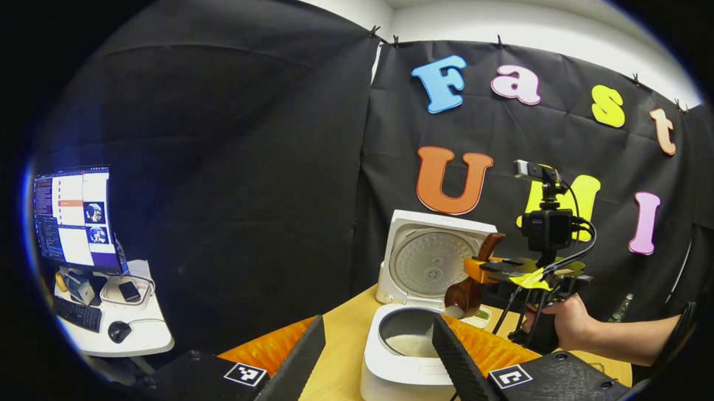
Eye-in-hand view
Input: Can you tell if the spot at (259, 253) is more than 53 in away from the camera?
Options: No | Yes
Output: No
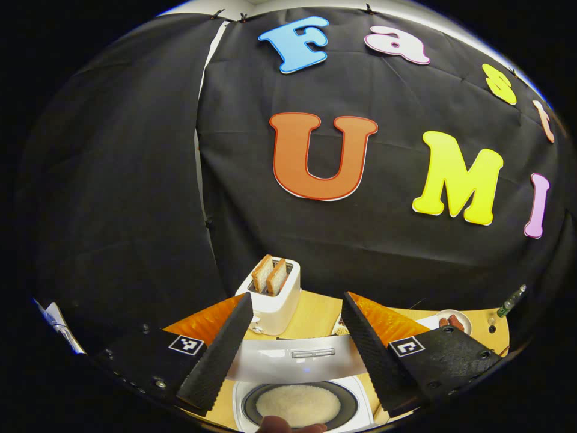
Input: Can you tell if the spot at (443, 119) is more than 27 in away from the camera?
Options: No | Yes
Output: No
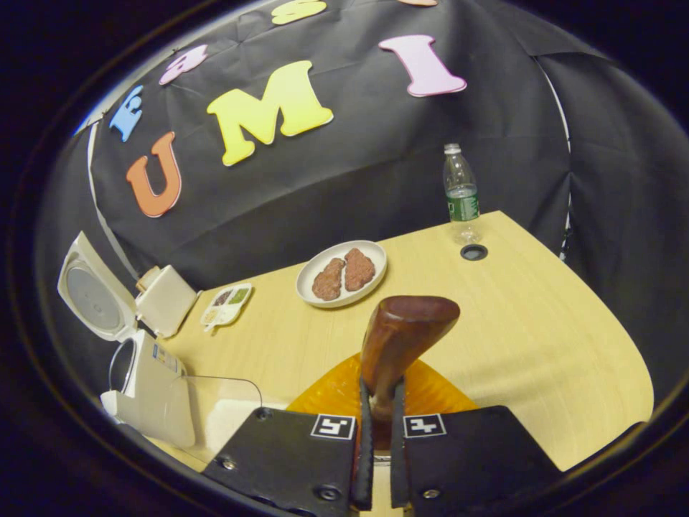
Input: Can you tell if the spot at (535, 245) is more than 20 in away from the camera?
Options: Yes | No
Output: No
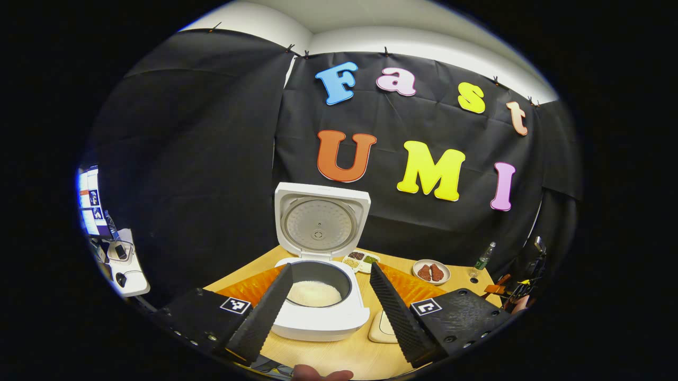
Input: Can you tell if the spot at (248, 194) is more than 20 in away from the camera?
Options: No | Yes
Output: Yes
